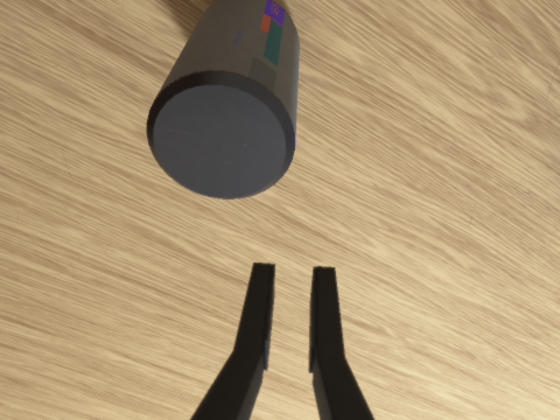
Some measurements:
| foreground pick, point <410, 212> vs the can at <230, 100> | The can at <230, 100> |
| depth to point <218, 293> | 46.1 centimeters |
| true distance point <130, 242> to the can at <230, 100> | 26.0 centimeters |
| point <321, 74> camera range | 31.6 centimeters |
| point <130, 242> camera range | 42.3 centimeters |
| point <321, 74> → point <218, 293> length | 23.7 centimeters |
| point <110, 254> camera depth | 43.5 centimeters |
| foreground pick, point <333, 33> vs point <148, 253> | Point <333, 33> |
